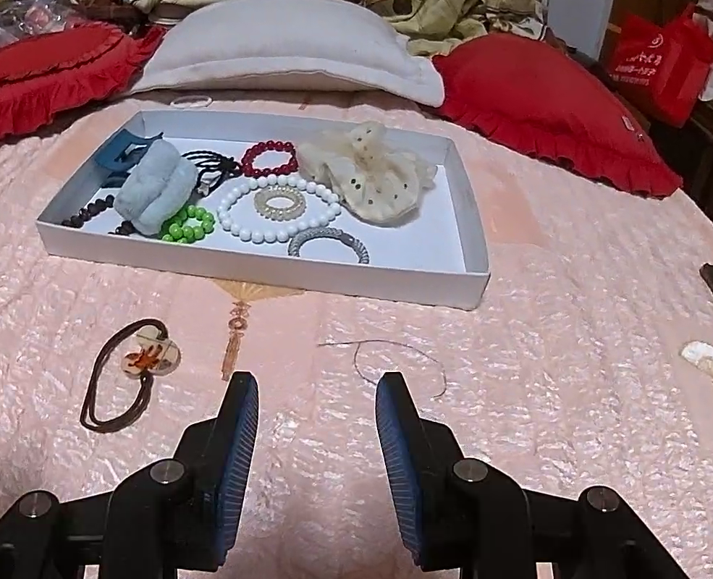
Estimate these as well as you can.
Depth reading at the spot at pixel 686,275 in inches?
15.2 inches.
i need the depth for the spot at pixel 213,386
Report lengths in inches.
9.5 inches.
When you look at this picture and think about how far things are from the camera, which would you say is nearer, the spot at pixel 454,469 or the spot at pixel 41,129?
The spot at pixel 454,469.
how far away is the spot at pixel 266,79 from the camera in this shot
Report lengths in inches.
20.2 inches.
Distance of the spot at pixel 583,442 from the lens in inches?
9.5 inches.
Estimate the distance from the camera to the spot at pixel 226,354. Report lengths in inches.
10.2 inches.
